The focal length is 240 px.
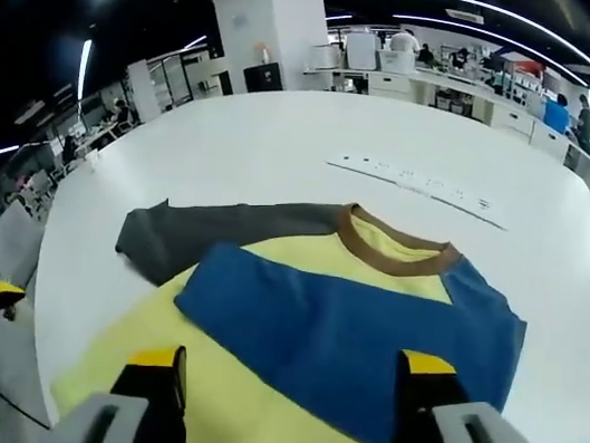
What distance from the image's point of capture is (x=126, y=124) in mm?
3832

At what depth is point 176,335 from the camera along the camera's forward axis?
16.8 centimetres

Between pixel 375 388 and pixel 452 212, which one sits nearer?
pixel 375 388

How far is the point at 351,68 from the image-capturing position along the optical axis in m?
1.888

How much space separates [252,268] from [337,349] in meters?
0.110

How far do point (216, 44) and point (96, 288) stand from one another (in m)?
3.422

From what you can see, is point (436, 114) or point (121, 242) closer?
point (121, 242)

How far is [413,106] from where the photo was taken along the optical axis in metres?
0.638

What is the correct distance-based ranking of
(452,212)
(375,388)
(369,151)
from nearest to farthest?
(375,388) < (452,212) < (369,151)

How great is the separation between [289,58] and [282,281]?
268.3cm

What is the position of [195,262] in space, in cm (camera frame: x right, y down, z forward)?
(-10.7, 4.3, 23.4)

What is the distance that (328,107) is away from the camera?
650mm

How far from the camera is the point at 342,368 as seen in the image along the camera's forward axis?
0.449 ft

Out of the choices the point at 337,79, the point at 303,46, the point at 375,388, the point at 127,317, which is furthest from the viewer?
the point at 337,79

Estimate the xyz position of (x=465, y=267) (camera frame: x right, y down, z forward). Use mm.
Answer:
(173, 42, 189)

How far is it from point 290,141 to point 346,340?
1.343 ft

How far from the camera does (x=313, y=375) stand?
0.445 ft

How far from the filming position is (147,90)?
4276 mm

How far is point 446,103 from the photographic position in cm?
319.7

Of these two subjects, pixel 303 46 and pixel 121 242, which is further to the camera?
pixel 303 46

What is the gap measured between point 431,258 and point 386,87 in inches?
82.41

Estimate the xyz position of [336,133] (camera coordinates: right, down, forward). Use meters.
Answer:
(0.089, -0.189, 0.475)

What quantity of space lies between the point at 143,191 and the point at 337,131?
43.9cm
